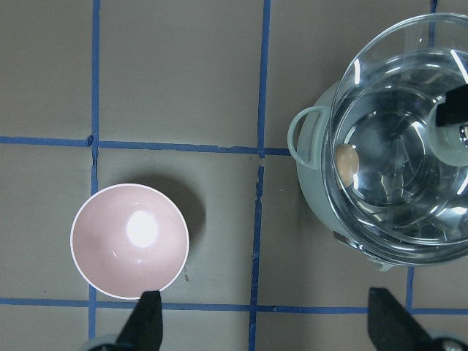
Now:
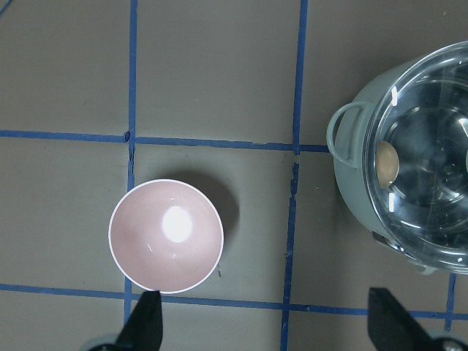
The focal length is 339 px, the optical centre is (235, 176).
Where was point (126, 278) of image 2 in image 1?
[89, 286]
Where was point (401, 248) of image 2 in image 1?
[360, 247]
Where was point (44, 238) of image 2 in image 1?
[3, 247]
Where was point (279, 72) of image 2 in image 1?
[243, 76]
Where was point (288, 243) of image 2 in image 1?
[254, 245]
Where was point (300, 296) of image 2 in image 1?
[267, 297]
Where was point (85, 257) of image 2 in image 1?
[47, 265]
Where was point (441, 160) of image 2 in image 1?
[397, 162]
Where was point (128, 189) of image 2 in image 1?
[91, 194]
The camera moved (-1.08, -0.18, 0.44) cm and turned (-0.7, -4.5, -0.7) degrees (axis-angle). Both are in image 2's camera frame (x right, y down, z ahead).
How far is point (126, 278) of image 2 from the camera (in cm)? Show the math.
In image 1: (89, 286)
Lens distortion: small
With the camera's turn undone = (89, 286) rotated by (0.7, 4.5, 0.7) degrees = (119, 277)
Disparity in x = 119 - 126 = -7 px, too small to triangulate
Depth by eye ≈ 51.6 cm
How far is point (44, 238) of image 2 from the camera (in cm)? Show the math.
In image 1: (3, 247)
Lens distortion: small
With the camera's turn undone = (3, 247) rotated by (0.7, 4.5, 0.7) degrees = (40, 237)
Disparity in x = 40 - 44 = -4 px, too small to triangulate
Depth by eye ≈ 51.7 cm
